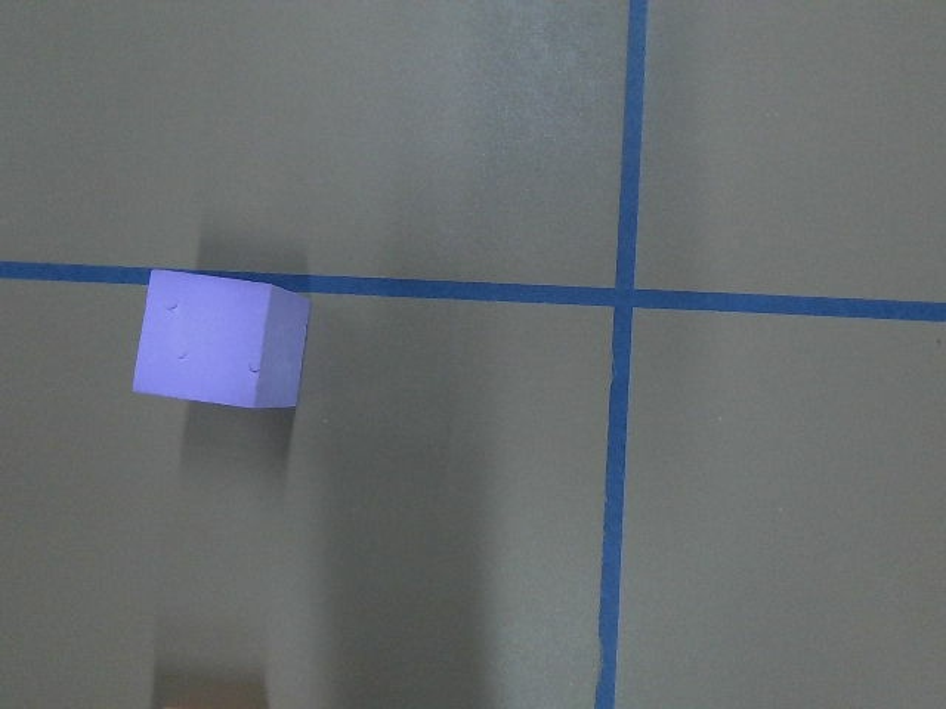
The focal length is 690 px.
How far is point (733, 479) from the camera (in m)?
0.365
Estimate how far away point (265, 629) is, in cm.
37.6
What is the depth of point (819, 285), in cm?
36.8
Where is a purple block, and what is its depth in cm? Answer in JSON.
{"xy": [222, 338], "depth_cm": 32.8}
